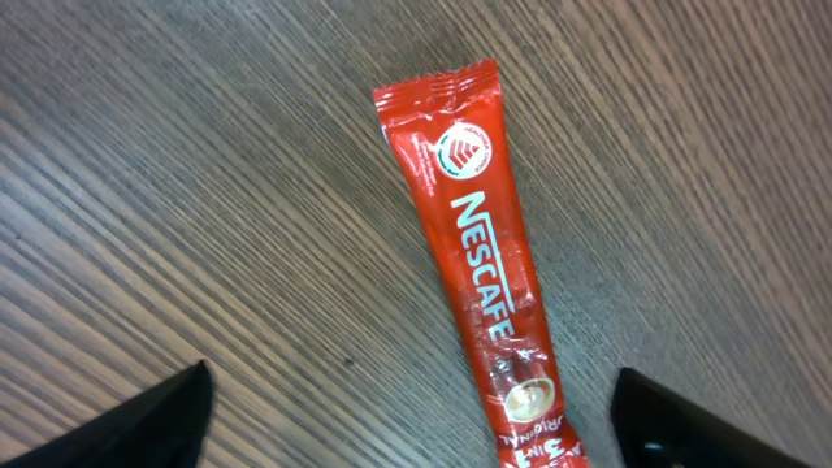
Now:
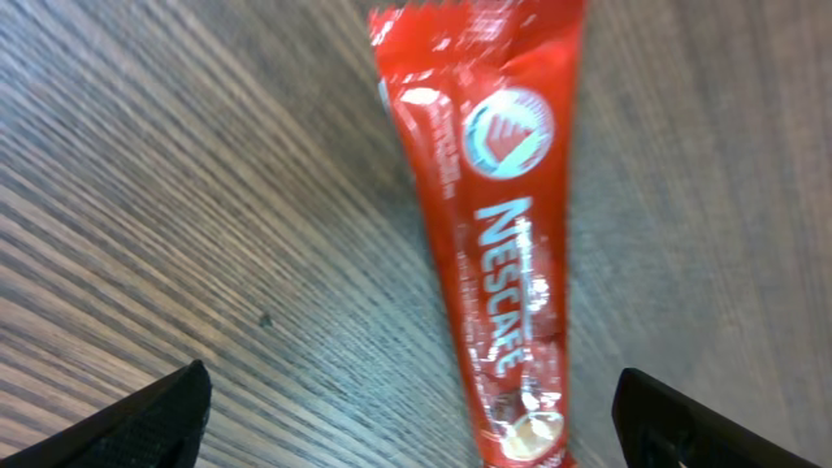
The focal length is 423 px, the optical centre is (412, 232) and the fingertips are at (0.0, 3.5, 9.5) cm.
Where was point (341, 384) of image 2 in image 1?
[408, 419]
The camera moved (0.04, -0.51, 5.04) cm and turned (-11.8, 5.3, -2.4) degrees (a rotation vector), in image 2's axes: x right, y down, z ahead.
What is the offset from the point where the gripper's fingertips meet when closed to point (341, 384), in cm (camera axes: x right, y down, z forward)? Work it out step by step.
In image 1: (408, 419)
Lens distortion: small
Corrected for the turn = (408, 419) rotated by (11.8, -5.3, 2.4) degrees = (365, 322)
Shift in y = 322 - 384 = -62 px
Pixels from centre = 322 - 232 = 90 px
Depth = (focal length * move down - pixels from centre * move ahead) / shift = (423 * (-0.51) - 90 * 5.04) / (-62) = (-215.73 - 453.6) / (-62) = -669.33 / (-62) = 10.8 cm
Right of the camera = (x - centre x) * depth / focal length = (341 - 412) * 10.8 / 423 = -1.8 cm
Down from the camera = (y - centre y) * depth / focal length = (384 - 232) * 10.8 / 423 = 3.9 cm
Offset = (right, down, depth) - fingertips = (-1.8, 3.9, 10.8) - (0.0, 3.5, 9.5) = (-1.8, 0.4, 1.3) cm
Would the fingertips close on that exact spot? maybe
